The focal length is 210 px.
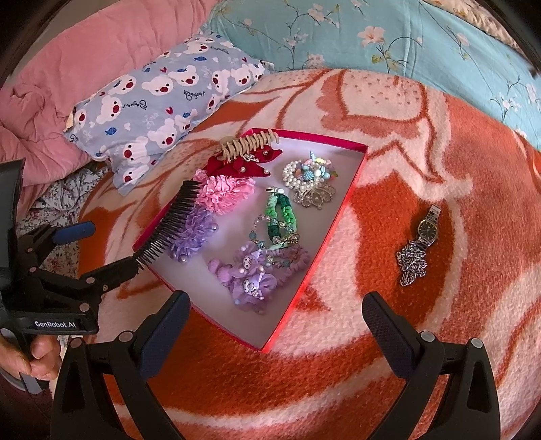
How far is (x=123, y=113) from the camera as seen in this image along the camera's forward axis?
312 millimetres

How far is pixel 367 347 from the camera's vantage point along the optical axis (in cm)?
15.0

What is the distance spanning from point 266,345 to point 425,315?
0.488 ft

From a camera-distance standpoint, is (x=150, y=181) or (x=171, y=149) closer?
(x=150, y=181)

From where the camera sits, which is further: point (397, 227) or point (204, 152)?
point (204, 152)

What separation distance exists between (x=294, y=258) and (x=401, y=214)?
0.494ft

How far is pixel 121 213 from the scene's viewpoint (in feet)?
1.101

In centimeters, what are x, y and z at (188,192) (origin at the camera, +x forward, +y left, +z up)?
(23.8, 10.5, 4.9)

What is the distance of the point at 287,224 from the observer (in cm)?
21.4

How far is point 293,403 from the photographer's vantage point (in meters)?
0.130

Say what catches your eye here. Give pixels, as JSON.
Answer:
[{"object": "orange-and-cream blanket", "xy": [440, 338]}, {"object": "silver chain", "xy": [411, 264]}]

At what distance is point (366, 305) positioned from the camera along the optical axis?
0.095 meters

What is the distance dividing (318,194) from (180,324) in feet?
0.687

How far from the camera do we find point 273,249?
203mm

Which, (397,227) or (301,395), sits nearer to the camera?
(301,395)

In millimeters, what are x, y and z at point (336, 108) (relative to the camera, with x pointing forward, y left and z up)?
(361, -128, 254)

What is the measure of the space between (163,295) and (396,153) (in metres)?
0.388

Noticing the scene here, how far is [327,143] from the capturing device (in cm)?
29.6
